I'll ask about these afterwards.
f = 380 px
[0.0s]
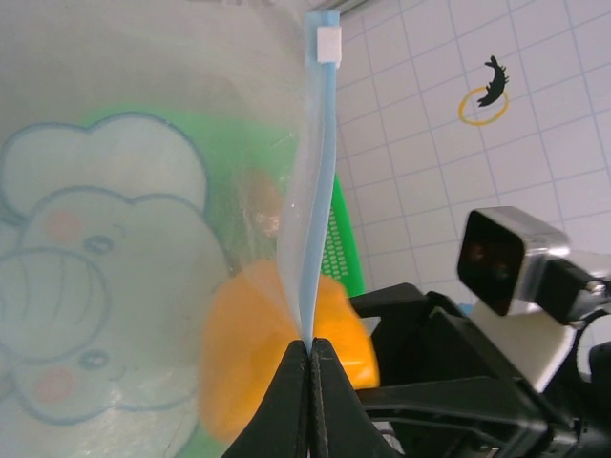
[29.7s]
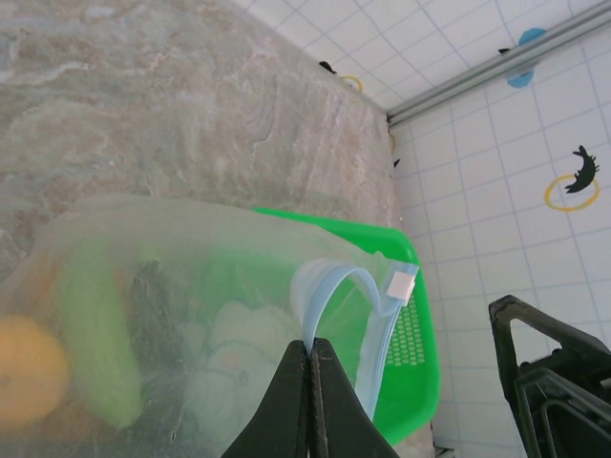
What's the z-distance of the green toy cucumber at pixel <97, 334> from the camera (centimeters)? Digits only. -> 27.7
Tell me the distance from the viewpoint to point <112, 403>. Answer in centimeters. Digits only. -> 27.4
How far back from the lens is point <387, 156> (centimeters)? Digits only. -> 81.3
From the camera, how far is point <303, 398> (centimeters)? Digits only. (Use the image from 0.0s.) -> 6.8
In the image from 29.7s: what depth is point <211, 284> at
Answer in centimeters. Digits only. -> 29.1
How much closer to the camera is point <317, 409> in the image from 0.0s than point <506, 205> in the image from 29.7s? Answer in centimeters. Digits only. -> 66.1
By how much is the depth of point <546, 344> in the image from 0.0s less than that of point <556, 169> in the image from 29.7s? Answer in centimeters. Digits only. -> 51.5
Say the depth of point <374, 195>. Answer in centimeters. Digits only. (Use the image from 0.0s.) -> 75.6
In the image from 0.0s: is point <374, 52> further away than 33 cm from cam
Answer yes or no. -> Yes
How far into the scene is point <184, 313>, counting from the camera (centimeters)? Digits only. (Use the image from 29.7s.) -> 29.5
